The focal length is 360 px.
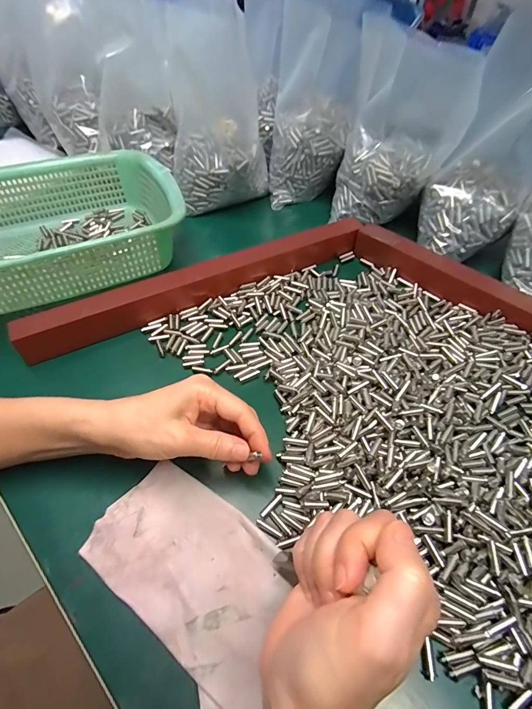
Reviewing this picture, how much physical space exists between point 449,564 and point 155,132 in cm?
59.8

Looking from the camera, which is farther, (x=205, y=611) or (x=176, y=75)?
(x=176, y=75)

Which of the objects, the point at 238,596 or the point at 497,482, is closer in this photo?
the point at 238,596

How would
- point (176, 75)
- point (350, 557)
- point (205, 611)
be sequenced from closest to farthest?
1. point (350, 557)
2. point (205, 611)
3. point (176, 75)

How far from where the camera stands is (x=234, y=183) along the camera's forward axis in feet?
1.622

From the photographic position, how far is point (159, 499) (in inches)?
10.86

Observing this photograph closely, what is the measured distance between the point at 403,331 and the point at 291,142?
308 mm

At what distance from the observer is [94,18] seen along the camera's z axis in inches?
21.04

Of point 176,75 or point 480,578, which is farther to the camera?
point 176,75

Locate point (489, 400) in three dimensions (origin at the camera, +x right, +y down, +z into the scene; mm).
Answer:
(203, 42, 328)

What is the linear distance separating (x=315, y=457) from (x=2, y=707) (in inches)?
14.06

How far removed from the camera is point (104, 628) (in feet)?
0.760

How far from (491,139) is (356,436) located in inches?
13.62

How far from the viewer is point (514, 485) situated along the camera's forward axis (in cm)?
27.1

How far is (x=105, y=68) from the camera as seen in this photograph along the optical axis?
45.3 centimetres

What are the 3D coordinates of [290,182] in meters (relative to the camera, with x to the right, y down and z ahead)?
(0.036, -0.251, 0.527)

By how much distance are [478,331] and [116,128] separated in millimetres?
528

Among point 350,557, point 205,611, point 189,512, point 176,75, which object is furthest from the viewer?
point 176,75

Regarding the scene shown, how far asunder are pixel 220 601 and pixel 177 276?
291 millimetres

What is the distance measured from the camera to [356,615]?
139 mm

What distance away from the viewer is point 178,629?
0.225 meters

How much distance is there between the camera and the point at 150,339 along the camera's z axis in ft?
1.231

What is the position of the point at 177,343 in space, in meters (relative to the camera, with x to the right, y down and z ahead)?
(-0.090, -0.011, 0.371)
